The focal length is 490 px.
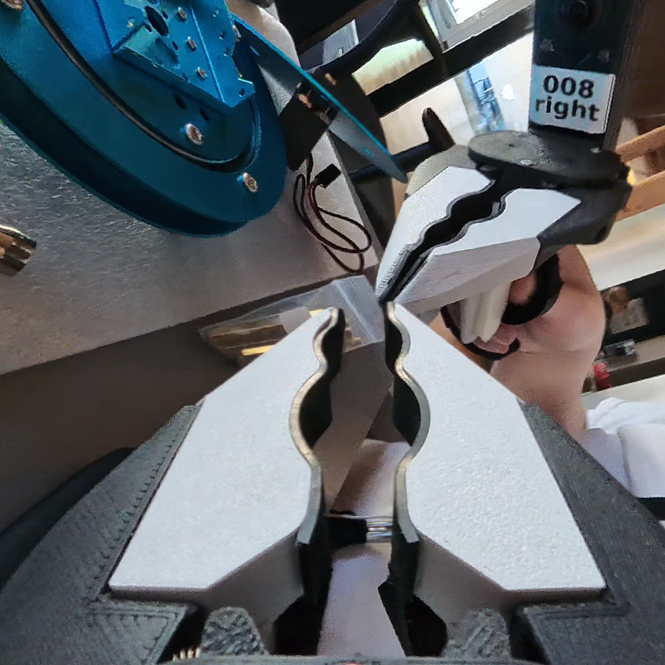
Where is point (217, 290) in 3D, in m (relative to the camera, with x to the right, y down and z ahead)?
(-0.041, -0.014, 0.187)

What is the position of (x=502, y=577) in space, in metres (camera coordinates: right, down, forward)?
(0.023, 0.033, 0.062)

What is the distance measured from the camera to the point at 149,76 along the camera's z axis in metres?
0.141

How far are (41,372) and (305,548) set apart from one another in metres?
0.087

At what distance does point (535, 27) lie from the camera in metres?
0.222

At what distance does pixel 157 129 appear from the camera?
13.5cm

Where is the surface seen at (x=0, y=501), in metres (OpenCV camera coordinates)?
(-0.069, 0.036, 0.106)

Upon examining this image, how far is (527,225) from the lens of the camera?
18.6cm

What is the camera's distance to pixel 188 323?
17.1 cm

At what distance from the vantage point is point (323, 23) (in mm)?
693

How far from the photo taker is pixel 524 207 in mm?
197

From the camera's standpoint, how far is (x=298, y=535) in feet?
0.230

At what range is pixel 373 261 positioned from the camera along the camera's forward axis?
34.0 cm
